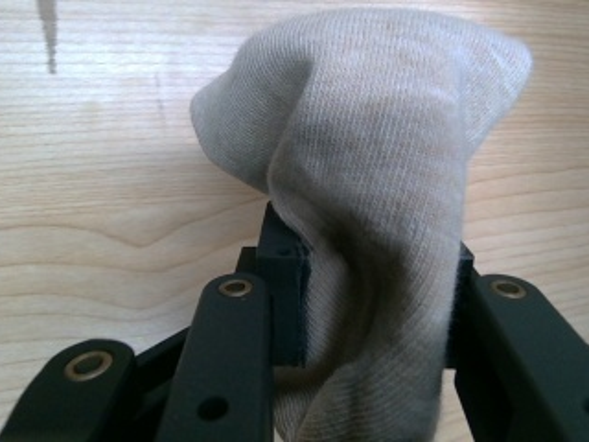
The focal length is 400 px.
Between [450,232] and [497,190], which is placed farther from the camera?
[497,190]

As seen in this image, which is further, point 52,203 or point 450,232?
point 52,203

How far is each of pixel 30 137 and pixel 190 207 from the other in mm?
60

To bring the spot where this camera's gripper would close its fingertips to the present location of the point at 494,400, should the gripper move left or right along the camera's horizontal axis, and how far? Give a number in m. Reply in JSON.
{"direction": "right", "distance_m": 0.021}

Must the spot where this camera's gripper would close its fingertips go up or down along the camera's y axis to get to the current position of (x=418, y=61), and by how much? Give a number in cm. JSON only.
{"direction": "up", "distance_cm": 3.0}

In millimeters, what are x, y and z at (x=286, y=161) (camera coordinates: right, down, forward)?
(-2, -12, 81)

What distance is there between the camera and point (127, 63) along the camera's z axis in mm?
145

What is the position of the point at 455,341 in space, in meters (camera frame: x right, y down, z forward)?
(0.033, 0.025, 0.081)

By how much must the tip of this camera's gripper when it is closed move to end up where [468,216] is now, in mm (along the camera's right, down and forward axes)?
(65, -4, 65)

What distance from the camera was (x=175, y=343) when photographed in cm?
7.4

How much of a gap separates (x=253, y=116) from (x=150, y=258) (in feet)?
0.292

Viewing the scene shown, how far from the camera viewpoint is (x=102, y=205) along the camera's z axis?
0.491 ft

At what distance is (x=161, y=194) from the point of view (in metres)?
0.153

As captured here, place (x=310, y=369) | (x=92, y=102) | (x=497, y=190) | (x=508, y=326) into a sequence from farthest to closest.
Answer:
1. (x=497, y=190)
2. (x=92, y=102)
3. (x=310, y=369)
4. (x=508, y=326)

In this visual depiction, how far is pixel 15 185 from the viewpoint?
0.144m

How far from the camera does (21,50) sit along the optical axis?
139 mm

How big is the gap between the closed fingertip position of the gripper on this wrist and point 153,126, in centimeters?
8.4

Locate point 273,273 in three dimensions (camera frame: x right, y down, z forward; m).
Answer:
(-0.004, 0.011, 0.081)

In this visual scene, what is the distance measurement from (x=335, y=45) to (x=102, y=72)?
0.107m

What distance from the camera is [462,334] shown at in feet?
0.260

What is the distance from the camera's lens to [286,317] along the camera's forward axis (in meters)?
0.082

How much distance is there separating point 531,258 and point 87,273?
0.632 ft

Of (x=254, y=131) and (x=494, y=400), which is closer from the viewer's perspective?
(x=494, y=400)

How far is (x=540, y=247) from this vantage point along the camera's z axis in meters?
0.185

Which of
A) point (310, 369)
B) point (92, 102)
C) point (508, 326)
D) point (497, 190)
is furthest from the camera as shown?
point (497, 190)

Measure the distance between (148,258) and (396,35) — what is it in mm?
122
